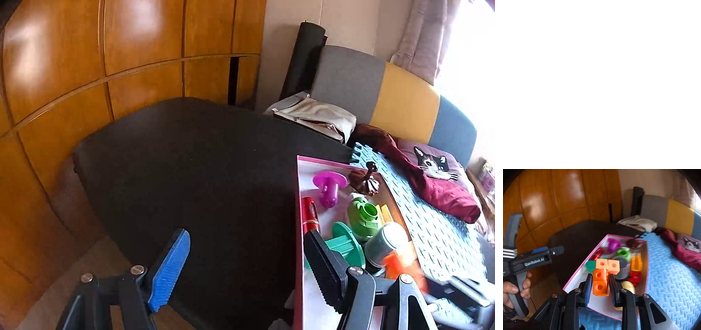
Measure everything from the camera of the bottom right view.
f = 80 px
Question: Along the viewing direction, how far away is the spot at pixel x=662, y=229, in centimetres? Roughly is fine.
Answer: It's roughly 47 cm from the lens.

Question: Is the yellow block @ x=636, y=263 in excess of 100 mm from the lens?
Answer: Yes.

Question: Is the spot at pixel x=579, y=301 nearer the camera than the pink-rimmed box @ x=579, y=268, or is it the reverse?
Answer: The spot at pixel x=579, y=301 is in front.

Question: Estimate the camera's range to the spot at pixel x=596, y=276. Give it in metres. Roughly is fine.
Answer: Roughly 0.11 m.

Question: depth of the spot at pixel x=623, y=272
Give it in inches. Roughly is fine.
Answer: Roughly 6 in.

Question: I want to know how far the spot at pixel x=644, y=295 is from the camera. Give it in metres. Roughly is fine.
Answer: About 0.06 m.

